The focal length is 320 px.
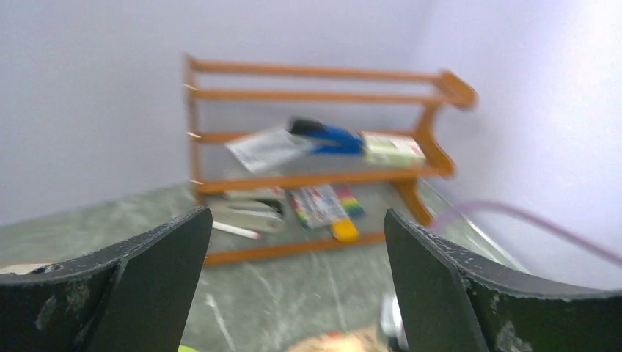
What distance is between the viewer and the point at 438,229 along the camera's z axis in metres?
0.73

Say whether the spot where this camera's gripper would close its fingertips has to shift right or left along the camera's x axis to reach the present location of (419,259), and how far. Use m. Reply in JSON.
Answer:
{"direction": "right", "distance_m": 0.041}

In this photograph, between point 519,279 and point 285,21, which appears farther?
point 285,21

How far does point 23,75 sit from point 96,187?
225 millimetres

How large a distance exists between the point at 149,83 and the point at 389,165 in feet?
1.48

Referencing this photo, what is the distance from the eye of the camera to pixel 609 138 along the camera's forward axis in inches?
21.86

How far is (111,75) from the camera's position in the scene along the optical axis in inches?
19.64

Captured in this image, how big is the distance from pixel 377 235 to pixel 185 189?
1.373 ft

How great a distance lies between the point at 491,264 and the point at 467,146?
2.560ft

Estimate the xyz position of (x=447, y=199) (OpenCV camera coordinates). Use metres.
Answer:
(0.359, 0.058, 0.826)

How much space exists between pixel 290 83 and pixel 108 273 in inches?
20.31

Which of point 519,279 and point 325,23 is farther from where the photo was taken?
point 325,23

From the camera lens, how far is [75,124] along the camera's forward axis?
514 mm

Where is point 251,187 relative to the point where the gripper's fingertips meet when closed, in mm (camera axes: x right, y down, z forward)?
(-86, -2, 351)

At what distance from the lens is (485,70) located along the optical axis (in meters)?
0.70

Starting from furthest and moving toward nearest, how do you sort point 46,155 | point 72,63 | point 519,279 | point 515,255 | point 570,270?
1. point 515,255
2. point 570,270
3. point 46,155
4. point 72,63
5. point 519,279

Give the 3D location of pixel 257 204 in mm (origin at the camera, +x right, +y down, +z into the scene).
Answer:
(-104, 53, 625)

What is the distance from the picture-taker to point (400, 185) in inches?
31.31

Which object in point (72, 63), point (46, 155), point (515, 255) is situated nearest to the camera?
point (72, 63)

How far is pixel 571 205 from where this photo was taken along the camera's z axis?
0.63 meters

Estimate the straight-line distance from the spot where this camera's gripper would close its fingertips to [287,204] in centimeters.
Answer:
53.8

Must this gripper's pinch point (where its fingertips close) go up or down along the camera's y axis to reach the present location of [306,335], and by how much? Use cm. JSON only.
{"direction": "down", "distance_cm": 23.3}

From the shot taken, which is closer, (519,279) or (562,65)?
(519,279)

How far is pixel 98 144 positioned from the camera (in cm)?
55.3

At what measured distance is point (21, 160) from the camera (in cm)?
50.4

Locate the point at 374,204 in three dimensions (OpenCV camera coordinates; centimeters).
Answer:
(15.3, 6.3, 75.2)

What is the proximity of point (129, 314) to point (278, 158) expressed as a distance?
48.2cm
